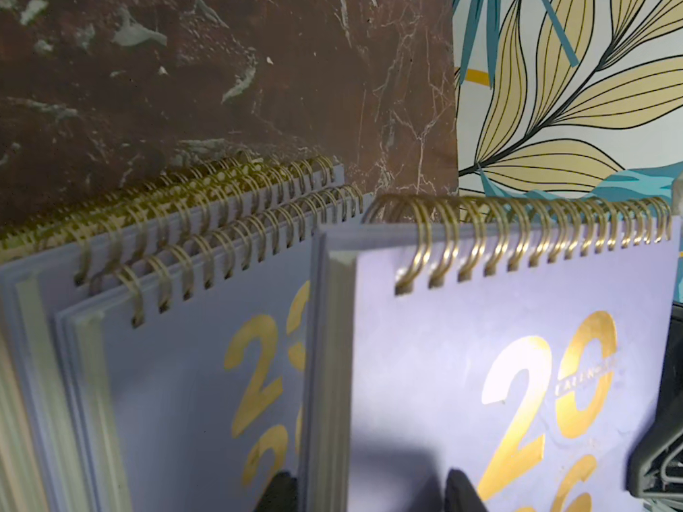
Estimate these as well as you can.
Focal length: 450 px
From where the camera sits, does the spot at (264, 209) lie nearer than the raised lavender calendar located at (508, 389)? True or false? false
Need depth of the spot at (351, 21) from the camera. A rough figure will do. Reply in plain English. Seen from the camera, the spot at (351, 21) lies at a depth of 334mm.
When you look at this picture and think about how far things are from the camera, which would you say is nearer, the spot at (138, 393) or the spot at (76, 125)? Reply in plain English. Of the two, the spot at (138, 393) and the spot at (76, 125), the one nearest the camera is the spot at (138, 393).
Please compare the spot at (448, 110) and the spot at (602, 378) and say which is nearer to the camera. Reply in plain English. Of the spot at (448, 110) and the spot at (602, 378), the camera is closer to the spot at (602, 378).
What's the 3D distance the spot at (21, 215) to the raised lavender calendar located at (508, 389)? A rough figure will do. Reply in plain English. The Euclidean distance from the spot at (21, 215) to the raised lavender calendar located at (508, 389) measures 162mm.
